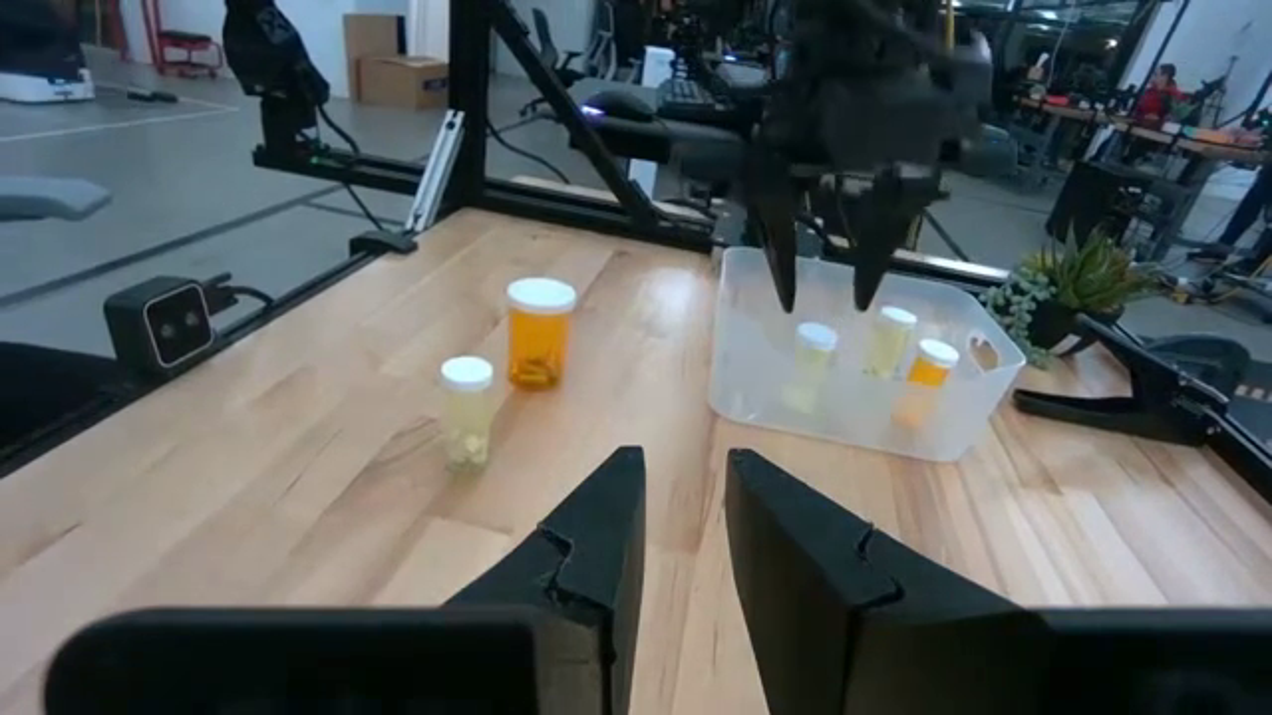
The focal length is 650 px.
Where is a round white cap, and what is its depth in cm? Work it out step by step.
Location: (541, 296)
Endpoints: (509, 296), (575, 296)
Size in the image = 575 - 509 = 66 px
Actual size ≈ 4.3 cm
Depth = focal length × actual size / size in the image = 650 × 4.3 / 66 = 42.3 cm
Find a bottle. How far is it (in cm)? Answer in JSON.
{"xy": [466, 370], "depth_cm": 33.1}
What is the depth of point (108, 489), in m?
0.308
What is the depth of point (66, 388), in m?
0.369
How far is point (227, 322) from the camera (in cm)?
43.7
